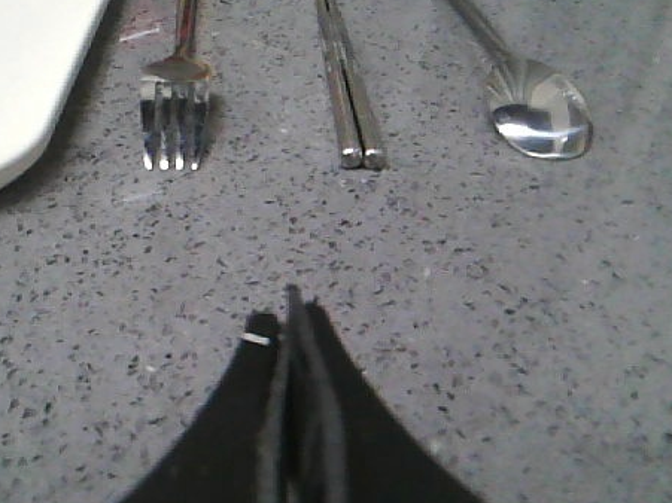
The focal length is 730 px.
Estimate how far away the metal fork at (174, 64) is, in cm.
24.7
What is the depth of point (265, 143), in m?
0.248
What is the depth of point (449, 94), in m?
0.281
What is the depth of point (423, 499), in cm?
6.6
